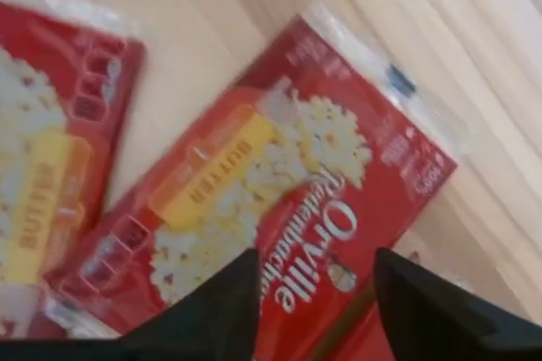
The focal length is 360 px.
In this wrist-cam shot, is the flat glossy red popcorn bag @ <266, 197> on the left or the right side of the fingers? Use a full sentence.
With the gripper as reference, the flat glossy red popcorn bag @ <266, 197> sits to the left.
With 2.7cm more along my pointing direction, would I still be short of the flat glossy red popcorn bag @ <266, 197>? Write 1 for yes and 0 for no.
1
